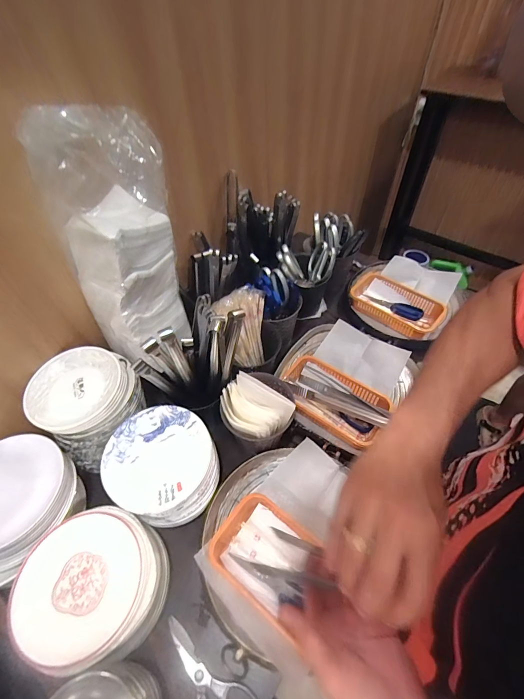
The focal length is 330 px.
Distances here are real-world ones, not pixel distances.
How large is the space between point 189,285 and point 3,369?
1.367ft

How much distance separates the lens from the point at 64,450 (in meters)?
0.584

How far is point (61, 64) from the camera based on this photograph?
440mm

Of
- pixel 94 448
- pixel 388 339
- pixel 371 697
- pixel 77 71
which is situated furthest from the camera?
pixel 388 339

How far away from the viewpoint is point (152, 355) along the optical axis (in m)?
0.539

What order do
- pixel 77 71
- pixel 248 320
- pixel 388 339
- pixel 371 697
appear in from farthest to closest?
1. pixel 388 339
2. pixel 248 320
3. pixel 77 71
4. pixel 371 697

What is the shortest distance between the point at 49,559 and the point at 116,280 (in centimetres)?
42.4

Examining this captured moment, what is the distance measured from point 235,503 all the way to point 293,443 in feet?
0.584

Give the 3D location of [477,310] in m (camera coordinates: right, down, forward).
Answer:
(0.239, -0.043, 0.365)

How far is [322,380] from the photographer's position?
740mm

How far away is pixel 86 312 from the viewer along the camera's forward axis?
0.632 meters

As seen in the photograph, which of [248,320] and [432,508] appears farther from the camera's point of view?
[248,320]

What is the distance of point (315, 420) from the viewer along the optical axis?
69.0 centimetres

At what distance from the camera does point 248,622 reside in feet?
1.619

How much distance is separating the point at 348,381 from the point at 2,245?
65.3 cm

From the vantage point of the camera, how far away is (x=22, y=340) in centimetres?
55.7

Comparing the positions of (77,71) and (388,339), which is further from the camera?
(388,339)

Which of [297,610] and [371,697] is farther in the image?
[297,610]

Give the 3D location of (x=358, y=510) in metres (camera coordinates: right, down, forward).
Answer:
(0.080, 0.133, 0.271)

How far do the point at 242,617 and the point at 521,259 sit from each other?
1.995 meters

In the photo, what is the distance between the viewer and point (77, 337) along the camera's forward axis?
0.639 metres

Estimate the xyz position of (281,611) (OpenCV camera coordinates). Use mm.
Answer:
(30, 393, 492)
